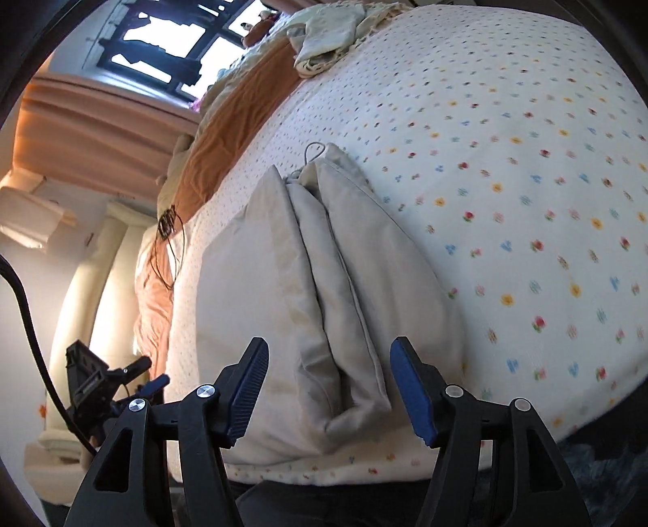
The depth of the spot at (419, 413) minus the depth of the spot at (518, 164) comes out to -4.0cm.
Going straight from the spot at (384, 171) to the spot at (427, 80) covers 13.4cm.
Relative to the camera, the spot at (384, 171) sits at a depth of 20.1cm.
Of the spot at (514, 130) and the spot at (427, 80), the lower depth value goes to the spot at (514, 130).
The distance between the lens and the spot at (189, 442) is 5.1cm.
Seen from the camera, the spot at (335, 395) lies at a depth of 14.2cm.
